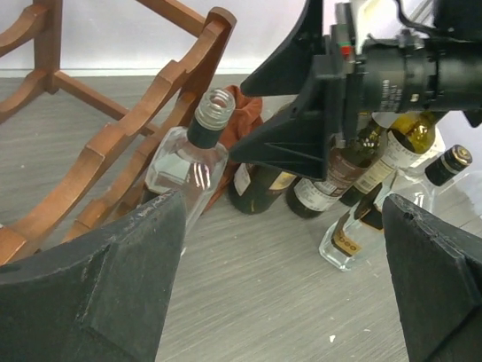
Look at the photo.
If the dark bottle seen at (313, 195) gets picked up only if it is not closer to the camera than the wine bottle seen at (188, 164), does the dark bottle seen at (313, 195) get picked up?
yes

Moving the dark bottle seen at (313, 195) and the wine bottle seen at (188, 164) only sideways so that one eclipses the other as seen from the camera, which gets eclipsed, the wine bottle seen at (188, 164) or the dark bottle seen at (313, 195)?
the dark bottle

If a reach ended at the wine bottle seen at (188, 164) instead of the dark bottle seen at (313, 195), which way must the arm go to fix it, right or left?
right

Spin the picture half a turn in its own plane. Which side of the dark bottle seen at (313, 195) is the wine bottle seen at (188, 164) on then, left or right?
right

